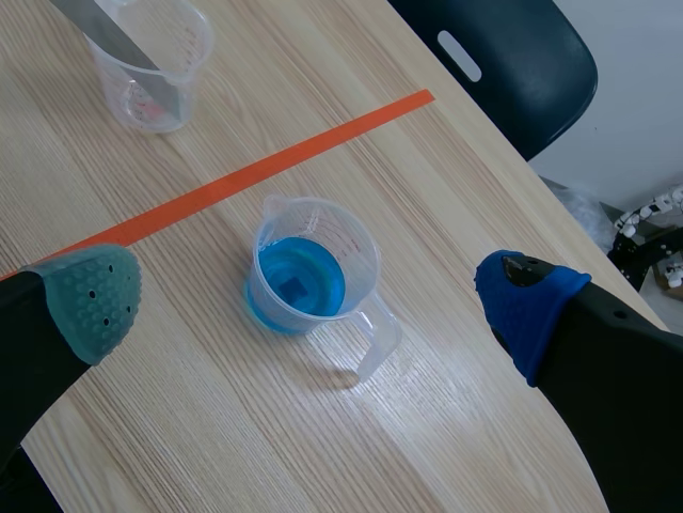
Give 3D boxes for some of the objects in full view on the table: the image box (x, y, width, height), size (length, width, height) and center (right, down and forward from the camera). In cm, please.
- clear plastic measuring cup: [247, 196, 154, 186]; [15.7, 9.1, 8.5]; [-0.6, 2.8, 33.7] cm

